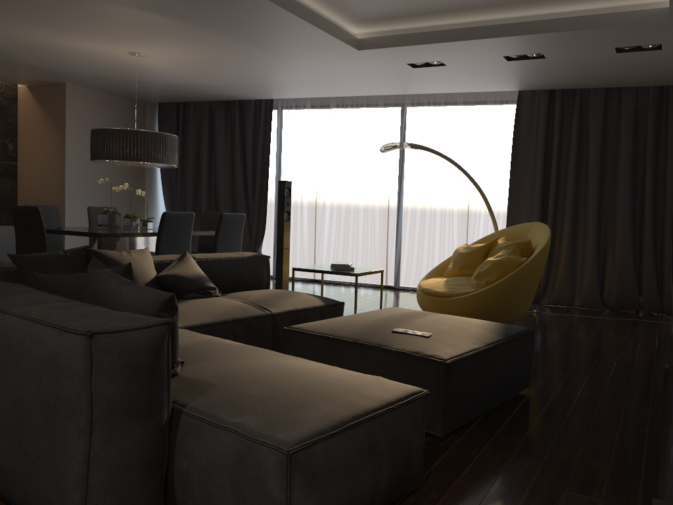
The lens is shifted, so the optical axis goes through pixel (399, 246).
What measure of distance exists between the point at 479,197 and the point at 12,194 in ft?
20.4

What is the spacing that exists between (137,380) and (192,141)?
295 inches

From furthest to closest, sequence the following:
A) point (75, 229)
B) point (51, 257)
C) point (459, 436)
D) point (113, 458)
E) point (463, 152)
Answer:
point (463, 152) → point (75, 229) → point (51, 257) → point (459, 436) → point (113, 458)

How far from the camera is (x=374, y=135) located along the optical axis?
7.86 meters

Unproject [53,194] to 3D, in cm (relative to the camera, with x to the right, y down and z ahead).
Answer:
(-448, -68, 748)

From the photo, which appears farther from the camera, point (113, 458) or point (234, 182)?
point (234, 182)

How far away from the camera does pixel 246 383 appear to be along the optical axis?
2.03 meters

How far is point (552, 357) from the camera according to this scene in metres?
4.35

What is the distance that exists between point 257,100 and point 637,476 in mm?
7250

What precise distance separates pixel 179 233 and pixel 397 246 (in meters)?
3.25

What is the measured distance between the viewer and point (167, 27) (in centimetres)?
484

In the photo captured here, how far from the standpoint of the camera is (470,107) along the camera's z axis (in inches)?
290

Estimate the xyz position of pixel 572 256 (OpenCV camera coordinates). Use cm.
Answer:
(201, 12, 675)

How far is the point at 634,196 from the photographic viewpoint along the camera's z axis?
6.51 meters

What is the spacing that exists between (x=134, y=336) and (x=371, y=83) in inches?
212

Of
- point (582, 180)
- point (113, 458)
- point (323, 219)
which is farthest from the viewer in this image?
point (323, 219)

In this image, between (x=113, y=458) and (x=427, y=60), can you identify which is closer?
(x=113, y=458)

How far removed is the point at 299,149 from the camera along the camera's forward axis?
8208mm

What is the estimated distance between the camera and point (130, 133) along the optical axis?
542 cm

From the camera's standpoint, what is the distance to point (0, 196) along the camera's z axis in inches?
299

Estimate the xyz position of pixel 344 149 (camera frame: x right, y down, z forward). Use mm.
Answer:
(-768, -1333, 7938)

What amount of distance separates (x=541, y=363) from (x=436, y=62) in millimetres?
3093

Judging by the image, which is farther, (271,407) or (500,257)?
(500,257)
